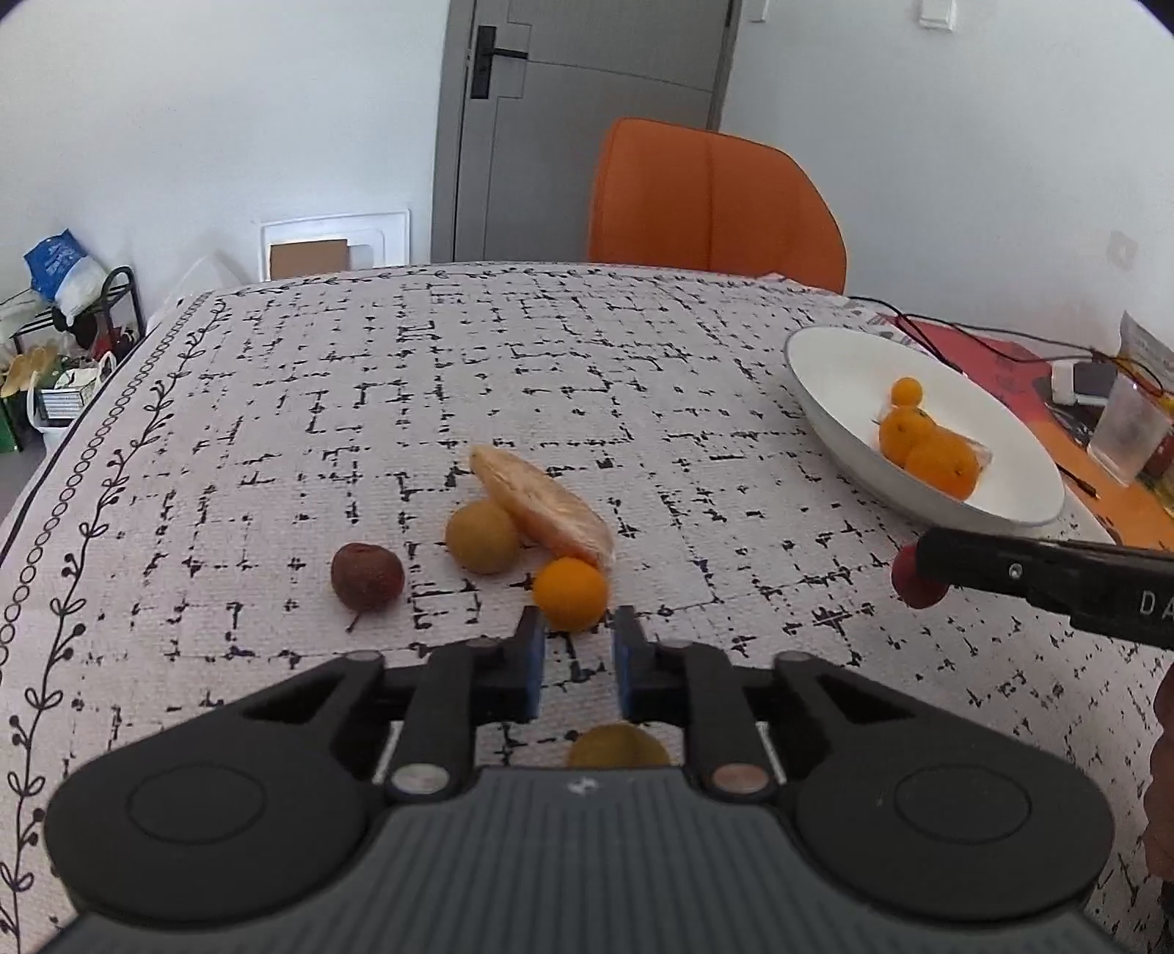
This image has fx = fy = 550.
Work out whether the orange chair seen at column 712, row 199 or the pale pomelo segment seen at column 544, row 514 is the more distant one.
The orange chair
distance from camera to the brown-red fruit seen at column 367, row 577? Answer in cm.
16.5 cm
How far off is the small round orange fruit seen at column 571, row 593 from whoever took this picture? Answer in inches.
6.7 in
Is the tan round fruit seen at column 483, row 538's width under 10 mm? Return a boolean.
False
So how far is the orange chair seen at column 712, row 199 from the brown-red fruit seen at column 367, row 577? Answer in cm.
80.9 cm
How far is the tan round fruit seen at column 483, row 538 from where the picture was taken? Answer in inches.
7.3 in
